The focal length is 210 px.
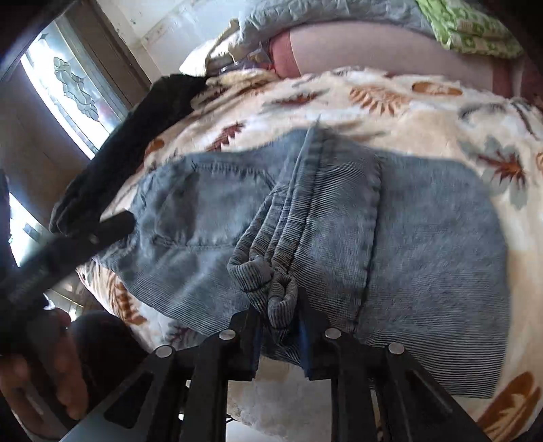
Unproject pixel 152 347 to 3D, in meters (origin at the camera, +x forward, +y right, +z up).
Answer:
(0.172, -0.131, -0.115)

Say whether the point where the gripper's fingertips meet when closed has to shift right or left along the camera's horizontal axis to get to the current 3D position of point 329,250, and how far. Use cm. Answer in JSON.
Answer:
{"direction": "right", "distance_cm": 3.5}

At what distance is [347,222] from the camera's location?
0.143m

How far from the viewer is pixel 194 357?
0.225 ft

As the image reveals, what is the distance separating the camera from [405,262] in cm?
11.6

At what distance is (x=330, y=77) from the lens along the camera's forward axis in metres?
0.378

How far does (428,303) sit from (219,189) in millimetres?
210

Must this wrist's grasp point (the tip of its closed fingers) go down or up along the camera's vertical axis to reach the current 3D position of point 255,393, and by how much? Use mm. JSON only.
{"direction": "down", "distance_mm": 74}

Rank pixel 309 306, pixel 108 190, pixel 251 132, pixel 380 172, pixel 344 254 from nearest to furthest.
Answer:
pixel 309 306
pixel 344 254
pixel 380 172
pixel 251 132
pixel 108 190

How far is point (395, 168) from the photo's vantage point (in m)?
0.157

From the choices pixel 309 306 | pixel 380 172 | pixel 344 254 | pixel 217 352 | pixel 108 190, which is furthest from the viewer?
pixel 108 190

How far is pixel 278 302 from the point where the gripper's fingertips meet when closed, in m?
0.027

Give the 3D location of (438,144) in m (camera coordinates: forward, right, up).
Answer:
(0.170, 0.194, 0.112)

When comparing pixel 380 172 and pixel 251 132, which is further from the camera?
pixel 251 132

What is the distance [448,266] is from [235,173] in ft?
0.703

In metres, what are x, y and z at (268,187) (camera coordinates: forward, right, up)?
(0.192, -0.006, 0.049)

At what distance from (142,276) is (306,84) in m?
0.516

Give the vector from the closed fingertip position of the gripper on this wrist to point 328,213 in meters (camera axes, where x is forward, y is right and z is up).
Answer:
(0.021, 0.038, 0.056)

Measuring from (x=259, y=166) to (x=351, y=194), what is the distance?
11.0 cm

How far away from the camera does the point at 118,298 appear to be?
21.9 cm

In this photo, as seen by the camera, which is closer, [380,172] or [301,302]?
[301,302]

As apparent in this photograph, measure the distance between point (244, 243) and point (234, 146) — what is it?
0.222 metres

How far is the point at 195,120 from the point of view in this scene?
0.448 meters

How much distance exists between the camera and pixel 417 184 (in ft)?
0.465

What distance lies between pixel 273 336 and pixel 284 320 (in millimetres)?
16

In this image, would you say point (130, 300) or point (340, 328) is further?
point (130, 300)

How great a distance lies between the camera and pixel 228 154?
0.237 m
